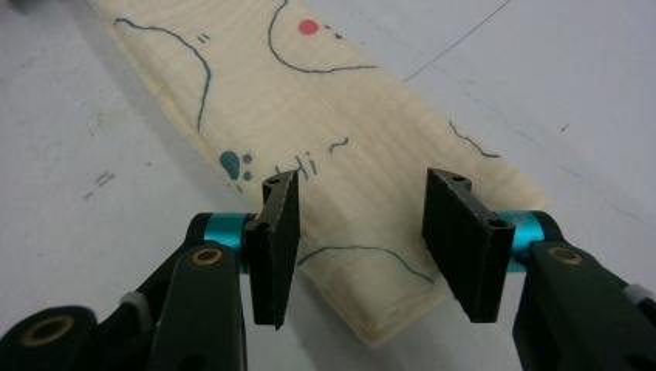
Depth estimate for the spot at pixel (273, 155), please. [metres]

0.106 m

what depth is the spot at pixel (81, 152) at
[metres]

0.147 m

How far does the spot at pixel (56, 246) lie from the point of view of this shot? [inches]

5.2 in

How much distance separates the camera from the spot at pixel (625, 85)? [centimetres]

12.2 cm

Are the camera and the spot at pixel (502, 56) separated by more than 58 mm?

yes

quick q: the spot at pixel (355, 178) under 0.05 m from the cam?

no

